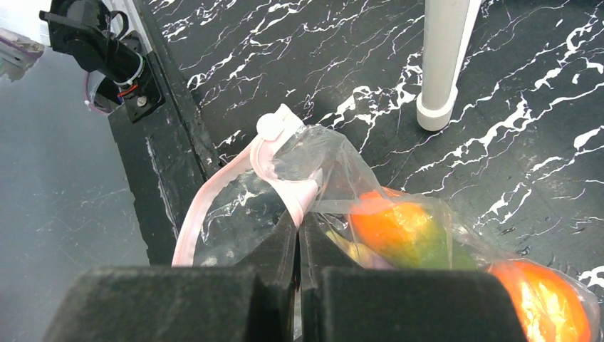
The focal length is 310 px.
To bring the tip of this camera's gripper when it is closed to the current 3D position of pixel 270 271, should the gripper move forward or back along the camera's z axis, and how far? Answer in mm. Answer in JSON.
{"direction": "back", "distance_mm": 72}

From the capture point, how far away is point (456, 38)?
204 millimetres

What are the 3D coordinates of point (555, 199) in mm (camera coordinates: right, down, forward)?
(236, 24, 284)

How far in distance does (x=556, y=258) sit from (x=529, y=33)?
0.239 metres

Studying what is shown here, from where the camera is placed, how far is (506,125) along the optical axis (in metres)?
0.317

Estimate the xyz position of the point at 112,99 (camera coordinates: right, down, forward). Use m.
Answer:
(-0.341, -0.134, 0.550)

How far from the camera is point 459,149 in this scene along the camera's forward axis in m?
0.326

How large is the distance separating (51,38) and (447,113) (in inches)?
20.20

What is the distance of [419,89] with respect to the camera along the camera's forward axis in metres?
0.360

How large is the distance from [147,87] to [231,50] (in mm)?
162

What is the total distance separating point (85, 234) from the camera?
1.573 ft

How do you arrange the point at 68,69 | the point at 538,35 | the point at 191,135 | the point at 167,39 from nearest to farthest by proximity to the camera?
the point at 538,35, the point at 191,135, the point at 167,39, the point at 68,69

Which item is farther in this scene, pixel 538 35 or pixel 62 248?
pixel 62 248

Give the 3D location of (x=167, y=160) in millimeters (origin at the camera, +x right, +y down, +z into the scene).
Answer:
(-203, -20, 464)

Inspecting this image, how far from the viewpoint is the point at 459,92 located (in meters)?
0.344

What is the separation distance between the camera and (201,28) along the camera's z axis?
1.722 ft

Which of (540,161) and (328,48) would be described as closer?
(540,161)

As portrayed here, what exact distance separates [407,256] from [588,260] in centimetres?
16.7

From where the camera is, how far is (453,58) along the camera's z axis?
0.740 feet

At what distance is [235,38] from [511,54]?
1.246ft

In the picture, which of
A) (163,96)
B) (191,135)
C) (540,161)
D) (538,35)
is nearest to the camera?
(540,161)

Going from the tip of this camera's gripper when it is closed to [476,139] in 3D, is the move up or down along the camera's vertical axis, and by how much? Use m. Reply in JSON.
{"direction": "up", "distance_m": 0.056}

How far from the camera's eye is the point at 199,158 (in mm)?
447

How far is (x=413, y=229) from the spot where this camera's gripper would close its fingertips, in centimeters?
12.8

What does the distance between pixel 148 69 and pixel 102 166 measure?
0.602ft

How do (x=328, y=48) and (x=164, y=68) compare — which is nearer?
(x=328, y=48)

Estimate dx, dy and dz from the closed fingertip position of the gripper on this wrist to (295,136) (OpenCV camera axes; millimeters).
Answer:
(-2, -41, 34)
